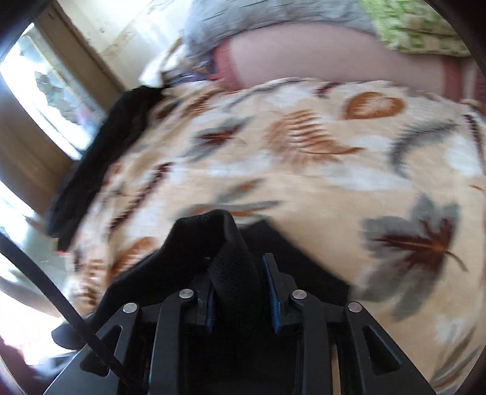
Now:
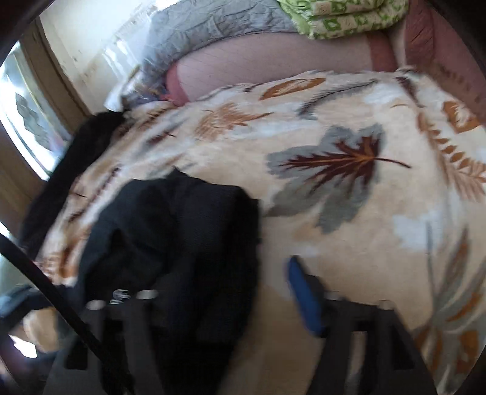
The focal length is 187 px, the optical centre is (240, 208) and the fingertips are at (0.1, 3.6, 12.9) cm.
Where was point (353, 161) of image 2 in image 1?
[431, 250]
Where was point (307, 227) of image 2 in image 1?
[385, 313]
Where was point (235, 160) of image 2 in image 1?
[332, 217]
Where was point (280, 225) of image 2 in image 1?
[367, 308]
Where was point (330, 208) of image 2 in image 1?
[404, 300]
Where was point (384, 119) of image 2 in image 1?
[462, 200]
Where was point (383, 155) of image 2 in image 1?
[452, 249]
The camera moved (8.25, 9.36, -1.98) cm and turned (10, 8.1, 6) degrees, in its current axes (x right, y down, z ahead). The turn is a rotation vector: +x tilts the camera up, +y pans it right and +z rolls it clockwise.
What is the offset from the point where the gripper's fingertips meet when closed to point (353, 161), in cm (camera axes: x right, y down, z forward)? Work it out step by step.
Same point in image 1: (431, 250)
Lens distortion: too large to triangulate
Depth by eye ≈ 15.7 cm
Right of the camera ≈ 11.1 cm
Down from the camera ≈ -4.7 cm
Offset = (right, down, depth) − fingertips = (11.1, -4.7, 15.7) − (0.1, 3.6, 12.9) = (11.0, -8.3, 2.8) cm
Between the fingers? no
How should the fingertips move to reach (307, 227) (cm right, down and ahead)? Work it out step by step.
Same point in image 1: (385, 313)
Lens distortion: too large to triangulate
Depth by eye ≈ 13.7 cm
Right of the camera ≈ 5.1 cm
Down from the camera ≈ 1.4 cm
Offset = (right, down, depth) − fingertips = (5.1, 1.4, 13.7) − (0.1, 3.6, 12.9) = (5.0, -2.2, 0.8) cm
Between the fingers? no
